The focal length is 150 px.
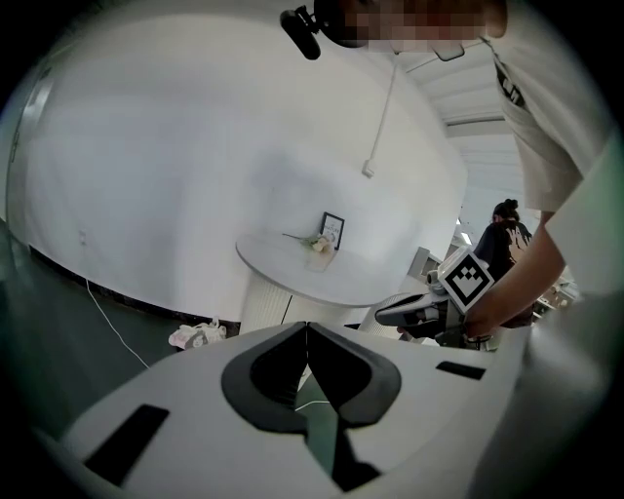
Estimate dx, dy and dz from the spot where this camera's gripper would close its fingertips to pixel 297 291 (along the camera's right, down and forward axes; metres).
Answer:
(-0.032, 0.025, 0.156)

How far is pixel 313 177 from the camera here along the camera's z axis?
78.5 centimetres

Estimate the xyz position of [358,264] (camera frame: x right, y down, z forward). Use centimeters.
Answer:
(23.7, 7.6, 71.5)

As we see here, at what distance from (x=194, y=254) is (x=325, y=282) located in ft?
2.417

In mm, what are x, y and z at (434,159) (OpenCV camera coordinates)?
(1281, -939, 1121)

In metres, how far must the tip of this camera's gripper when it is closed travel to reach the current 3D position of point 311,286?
0.199

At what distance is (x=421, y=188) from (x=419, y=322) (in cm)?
147.4

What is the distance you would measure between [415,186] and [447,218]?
93.9 cm

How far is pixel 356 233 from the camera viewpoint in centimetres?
100.2

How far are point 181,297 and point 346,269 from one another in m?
0.950

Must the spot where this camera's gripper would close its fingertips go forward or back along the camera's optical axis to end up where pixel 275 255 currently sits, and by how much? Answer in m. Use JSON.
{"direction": "forward", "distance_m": 0.302}

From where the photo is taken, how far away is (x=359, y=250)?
41.61 inches

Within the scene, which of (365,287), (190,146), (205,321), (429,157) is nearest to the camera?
(365,287)

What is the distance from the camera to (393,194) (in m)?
1.031

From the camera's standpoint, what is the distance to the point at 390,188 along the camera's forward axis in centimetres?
100.3

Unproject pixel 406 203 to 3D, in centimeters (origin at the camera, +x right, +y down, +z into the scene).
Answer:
(82.0, -40.0, 111.2)

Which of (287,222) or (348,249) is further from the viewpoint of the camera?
(348,249)

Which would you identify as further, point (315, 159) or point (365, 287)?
point (315, 159)

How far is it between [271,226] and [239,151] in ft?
1.396

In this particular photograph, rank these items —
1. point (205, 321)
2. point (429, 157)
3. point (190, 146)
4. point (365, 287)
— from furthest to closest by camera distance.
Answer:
point (429, 157), point (205, 321), point (190, 146), point (365, 287)

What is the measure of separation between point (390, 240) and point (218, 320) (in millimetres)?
1419

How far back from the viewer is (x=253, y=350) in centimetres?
6.7

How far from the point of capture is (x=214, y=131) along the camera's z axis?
0.532 m

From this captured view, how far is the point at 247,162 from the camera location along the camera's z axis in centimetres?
64.2

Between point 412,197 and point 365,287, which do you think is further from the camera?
point 412,197

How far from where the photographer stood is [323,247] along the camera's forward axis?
67.5 centimetres

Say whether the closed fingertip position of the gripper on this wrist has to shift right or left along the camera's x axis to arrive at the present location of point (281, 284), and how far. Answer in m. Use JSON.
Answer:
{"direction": "left", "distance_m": 0.064}
